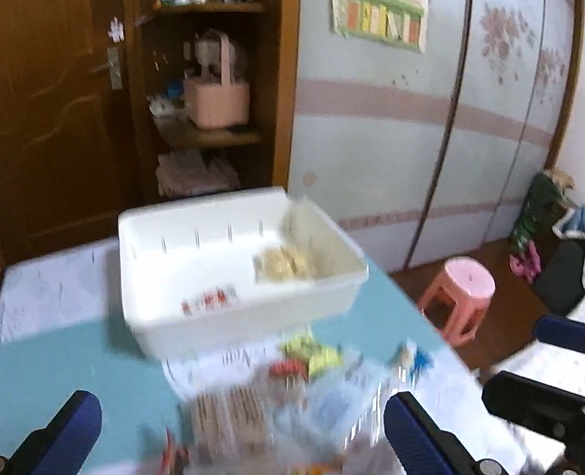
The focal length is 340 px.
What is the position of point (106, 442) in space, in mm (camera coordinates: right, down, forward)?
(-199, 219, 275)

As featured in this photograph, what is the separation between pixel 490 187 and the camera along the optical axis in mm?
1693

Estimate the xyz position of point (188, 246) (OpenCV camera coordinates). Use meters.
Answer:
(-0.181, 0.014, 0.569)

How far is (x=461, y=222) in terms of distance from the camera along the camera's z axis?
173.0 cm

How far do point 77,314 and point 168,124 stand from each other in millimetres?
867

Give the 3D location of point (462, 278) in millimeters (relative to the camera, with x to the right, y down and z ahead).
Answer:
(685, 131, 1224)

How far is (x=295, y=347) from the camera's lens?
405 mm

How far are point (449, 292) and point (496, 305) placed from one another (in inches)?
26.50

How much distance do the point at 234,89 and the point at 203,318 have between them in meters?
0.85

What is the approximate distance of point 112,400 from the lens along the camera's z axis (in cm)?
32.1

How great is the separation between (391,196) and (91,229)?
1407 millimetres

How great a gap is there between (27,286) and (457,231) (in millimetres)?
1921

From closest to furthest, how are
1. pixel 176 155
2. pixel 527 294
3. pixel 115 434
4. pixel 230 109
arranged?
pixel 115 434 < pixel 230 109 < pixel 176 155 < pixel 527 294

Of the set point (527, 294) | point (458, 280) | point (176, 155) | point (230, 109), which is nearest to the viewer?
point (230, 109)

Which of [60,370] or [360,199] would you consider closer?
[60,370]

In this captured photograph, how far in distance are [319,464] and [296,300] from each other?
19.2cm

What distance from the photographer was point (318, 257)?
0.56 metres

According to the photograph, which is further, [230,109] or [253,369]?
[230,109]

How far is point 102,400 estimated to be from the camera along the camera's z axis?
0.32 metres

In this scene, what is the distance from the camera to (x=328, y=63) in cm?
91.8

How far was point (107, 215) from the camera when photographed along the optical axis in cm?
148.4

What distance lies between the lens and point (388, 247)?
1541 mm

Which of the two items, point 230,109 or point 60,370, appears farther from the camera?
point 230,109
